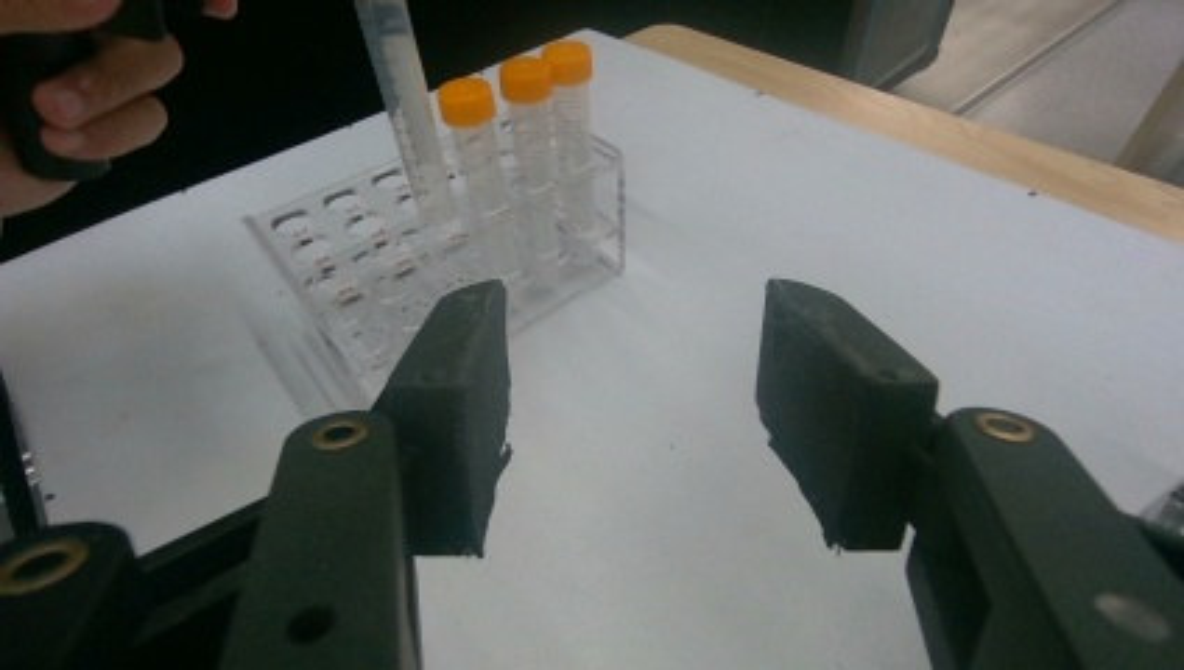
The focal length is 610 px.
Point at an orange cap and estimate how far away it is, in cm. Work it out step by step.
Location: (467, 93)
Opposite edges: (443, 107), (492, 97)
Apparent size = sqrt((492 - 443)^2 + (107 - 97)^2) = 50 px
True size ≈ 1.9 cm
Distance = focal length * true size / apparent size = 610 * 1.9 / 50 = 23.2 cm
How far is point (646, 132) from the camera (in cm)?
43.4
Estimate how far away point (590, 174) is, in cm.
28.1
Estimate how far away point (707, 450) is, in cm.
25.4
